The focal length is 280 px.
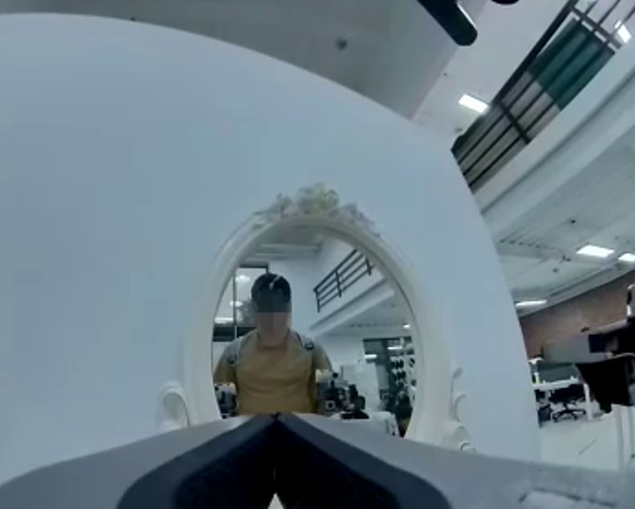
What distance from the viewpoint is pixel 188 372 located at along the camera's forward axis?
0.409 m

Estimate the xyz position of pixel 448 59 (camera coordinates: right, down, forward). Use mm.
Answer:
(2027, -2904, 3616)

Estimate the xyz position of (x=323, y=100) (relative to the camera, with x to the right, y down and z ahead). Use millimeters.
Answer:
(34, -563, 955)

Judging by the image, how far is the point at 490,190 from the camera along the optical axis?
2811 millimetres

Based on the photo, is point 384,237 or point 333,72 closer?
point 384,237

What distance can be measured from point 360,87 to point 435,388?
531.9cm

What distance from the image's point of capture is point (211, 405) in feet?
1.337

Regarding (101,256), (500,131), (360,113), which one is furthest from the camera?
(500,131)

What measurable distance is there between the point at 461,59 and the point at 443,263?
184.43 inches

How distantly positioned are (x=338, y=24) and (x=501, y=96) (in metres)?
2.606

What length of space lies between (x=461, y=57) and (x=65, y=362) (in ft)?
17.698

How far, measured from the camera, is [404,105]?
175.58 inches

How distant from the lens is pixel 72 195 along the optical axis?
0.457m

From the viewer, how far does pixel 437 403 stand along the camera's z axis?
54.9 centimetres

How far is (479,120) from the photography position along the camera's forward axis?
123.82 inches

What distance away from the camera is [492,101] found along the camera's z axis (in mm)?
2951

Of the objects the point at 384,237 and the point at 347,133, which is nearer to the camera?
the point at 384,237

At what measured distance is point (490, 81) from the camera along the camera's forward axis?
13.410 feet

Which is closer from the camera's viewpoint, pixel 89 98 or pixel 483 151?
pixel 89 98

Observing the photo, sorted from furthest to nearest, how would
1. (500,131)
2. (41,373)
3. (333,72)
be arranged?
1. (333,72)
2. (500,131)
3. (41,373)

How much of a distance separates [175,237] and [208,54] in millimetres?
862

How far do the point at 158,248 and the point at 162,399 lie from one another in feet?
0.924

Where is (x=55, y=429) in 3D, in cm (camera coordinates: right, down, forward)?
(-42.0, 28.6, 28.3)
